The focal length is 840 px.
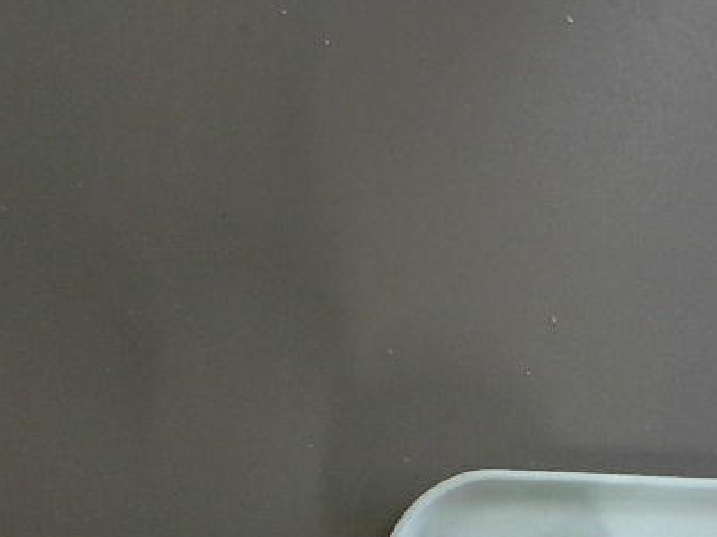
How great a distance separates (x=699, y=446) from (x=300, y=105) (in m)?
0.186

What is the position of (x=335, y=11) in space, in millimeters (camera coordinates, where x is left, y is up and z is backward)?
(8, 92, -301)

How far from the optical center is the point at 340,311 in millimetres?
286

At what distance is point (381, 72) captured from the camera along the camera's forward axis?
11.79 inches

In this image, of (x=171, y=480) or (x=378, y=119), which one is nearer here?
(x=171, y=480)

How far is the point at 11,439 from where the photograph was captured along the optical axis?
27.4 cm

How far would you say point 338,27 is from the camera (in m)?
0.301

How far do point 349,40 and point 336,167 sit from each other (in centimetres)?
4.7

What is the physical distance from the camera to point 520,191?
0.297m

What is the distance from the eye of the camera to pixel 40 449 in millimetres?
274

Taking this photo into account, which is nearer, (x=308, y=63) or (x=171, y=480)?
(x=171, y=480)

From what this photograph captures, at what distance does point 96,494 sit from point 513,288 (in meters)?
0.152

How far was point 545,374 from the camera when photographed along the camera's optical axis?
11.33 inches

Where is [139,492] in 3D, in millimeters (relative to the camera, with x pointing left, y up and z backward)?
(69, -71, -274)

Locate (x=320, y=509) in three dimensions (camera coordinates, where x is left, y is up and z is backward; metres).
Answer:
(0.012, -0.079, -0.277)

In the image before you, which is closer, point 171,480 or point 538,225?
point 171,480

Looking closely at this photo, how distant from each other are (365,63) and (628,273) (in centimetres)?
12.1

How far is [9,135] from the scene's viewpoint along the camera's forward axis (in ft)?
0.943

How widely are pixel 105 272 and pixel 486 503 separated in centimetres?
14.7

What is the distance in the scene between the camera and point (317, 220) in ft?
0.952

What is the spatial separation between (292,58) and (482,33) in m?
0.070
